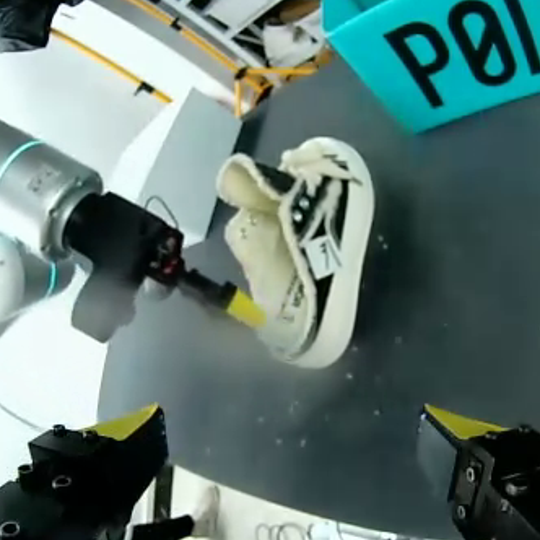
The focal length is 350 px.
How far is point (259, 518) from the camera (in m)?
1.18
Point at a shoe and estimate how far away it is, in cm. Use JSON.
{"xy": [300, 243], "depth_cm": 29.3}
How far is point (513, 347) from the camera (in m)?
0.21
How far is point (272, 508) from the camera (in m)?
1.16
